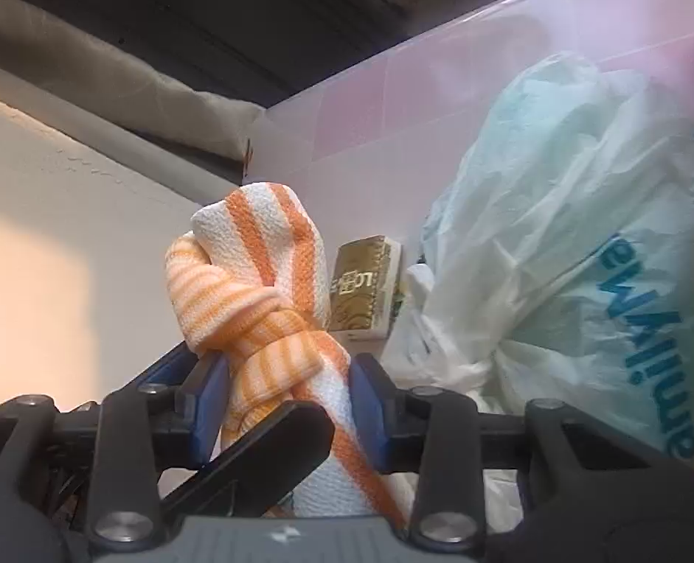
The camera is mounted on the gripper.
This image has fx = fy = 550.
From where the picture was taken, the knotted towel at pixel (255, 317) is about 0.136 m away.
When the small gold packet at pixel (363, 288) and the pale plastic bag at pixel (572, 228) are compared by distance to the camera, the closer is the pale plastic bag.
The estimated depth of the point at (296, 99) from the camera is 0.667 m.
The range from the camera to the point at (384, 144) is 0.526 m.
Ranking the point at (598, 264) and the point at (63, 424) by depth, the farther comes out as the point at (598, 264).
